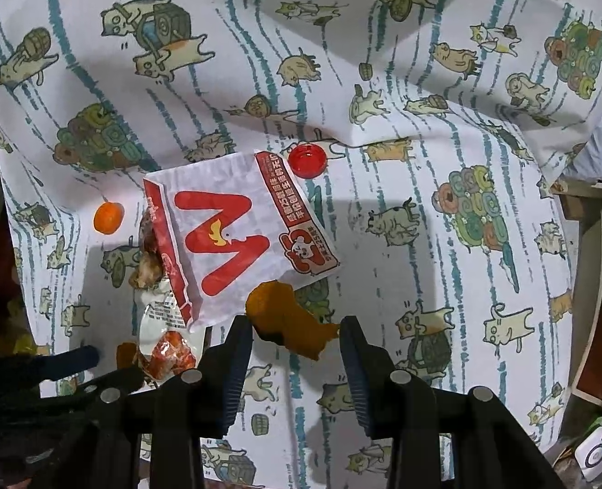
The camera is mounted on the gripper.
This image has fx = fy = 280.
nearest to cam (the point at (194, 377)|the larger orange-brown peel)	the point at (194, 377)
camera-to-red cap distance	22 cm
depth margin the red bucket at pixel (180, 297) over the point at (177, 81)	not found
the orange cap at pixel (108, 217) distance to camera	22 cm
pixel of the cloth	(387, 79)
